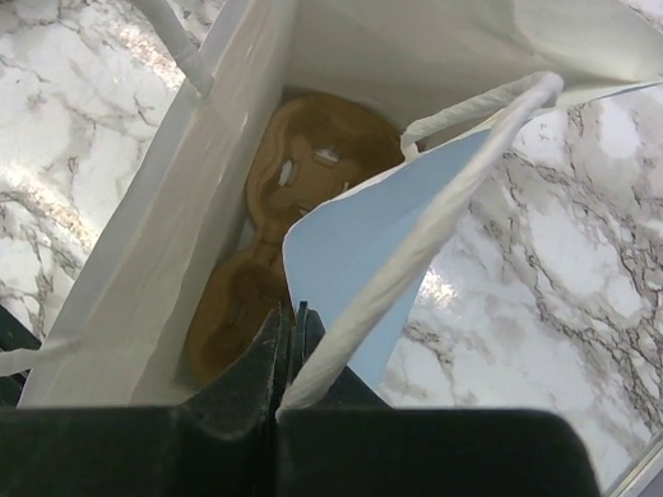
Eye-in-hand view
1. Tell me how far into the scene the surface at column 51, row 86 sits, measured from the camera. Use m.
Approximately 0.400 metres
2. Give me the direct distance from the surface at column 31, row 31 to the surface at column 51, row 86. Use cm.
Approximately 4.9 centimetres
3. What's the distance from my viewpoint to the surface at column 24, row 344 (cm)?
Approximately 39.3 centimetres
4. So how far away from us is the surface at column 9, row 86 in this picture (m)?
Approximately 0.400 metres
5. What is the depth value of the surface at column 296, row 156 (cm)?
Approximately 34.6 centimetres
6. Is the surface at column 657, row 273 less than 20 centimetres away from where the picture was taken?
No
